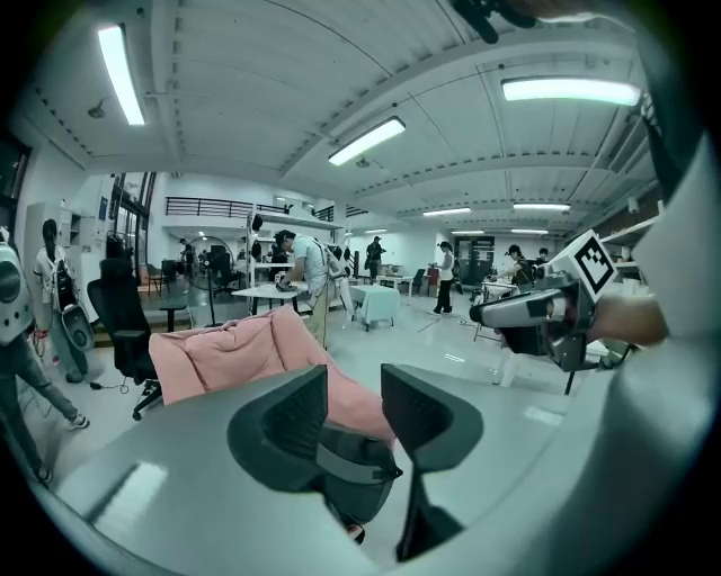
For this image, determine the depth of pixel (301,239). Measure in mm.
1584 mm.

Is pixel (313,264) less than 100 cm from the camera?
No.

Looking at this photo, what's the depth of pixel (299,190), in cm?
327.2 cm.

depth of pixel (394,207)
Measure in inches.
181.9 in.

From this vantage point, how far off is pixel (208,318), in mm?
2244 mm.

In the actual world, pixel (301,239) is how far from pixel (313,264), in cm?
28.7 cm.

